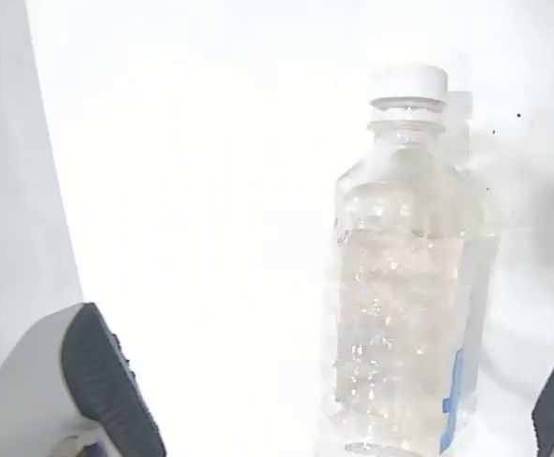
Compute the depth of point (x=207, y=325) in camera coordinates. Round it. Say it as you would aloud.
eleven inches
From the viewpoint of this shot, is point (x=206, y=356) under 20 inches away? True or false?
true
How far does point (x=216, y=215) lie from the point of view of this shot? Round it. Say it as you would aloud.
eleven inches
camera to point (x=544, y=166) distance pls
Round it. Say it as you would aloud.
seven inches
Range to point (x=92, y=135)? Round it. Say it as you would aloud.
twelve inches
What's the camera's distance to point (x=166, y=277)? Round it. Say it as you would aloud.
twelve inches
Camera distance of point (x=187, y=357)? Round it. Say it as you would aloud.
twelve inches
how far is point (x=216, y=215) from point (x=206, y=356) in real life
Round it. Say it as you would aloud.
four inches
